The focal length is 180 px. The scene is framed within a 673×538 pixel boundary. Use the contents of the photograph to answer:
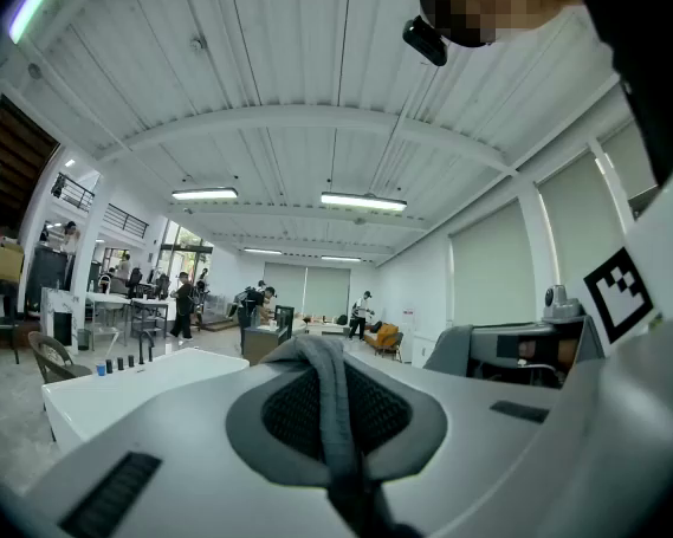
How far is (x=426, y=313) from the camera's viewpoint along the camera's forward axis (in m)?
3.473

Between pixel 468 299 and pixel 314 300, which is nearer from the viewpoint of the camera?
pixel 468 299

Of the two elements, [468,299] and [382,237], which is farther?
[382,237]

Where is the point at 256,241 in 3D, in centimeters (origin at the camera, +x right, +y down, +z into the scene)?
(-224.5, -75.5, 469.8)

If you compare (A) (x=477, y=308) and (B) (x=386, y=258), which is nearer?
(A) (x=477, y=308)

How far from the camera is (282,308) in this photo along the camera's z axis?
3.525m

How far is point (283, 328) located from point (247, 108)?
291.0cm

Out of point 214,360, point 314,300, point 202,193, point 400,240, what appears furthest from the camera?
point 314,300

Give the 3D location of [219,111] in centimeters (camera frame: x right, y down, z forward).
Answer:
(-115.9, -156.7, 121.8)

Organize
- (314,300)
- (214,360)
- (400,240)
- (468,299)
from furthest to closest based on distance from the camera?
(314,300)
(400,240)
(468,299)
(214,360)

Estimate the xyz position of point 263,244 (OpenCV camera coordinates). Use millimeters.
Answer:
(-2038, -686, 4725)

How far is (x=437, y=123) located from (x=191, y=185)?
370.7 centimetres

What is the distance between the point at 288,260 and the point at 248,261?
1175 millimetres

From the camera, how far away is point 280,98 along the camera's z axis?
1214mm

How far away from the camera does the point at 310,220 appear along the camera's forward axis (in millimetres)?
3743

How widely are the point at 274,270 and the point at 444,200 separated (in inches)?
177.20

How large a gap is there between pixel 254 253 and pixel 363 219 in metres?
3.616

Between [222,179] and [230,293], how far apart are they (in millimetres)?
3549

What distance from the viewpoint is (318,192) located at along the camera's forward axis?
8.961ft

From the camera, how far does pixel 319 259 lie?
5.210 metres

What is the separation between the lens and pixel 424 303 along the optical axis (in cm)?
360.8

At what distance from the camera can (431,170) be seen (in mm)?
2010

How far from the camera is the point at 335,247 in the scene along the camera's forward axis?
16.076ft
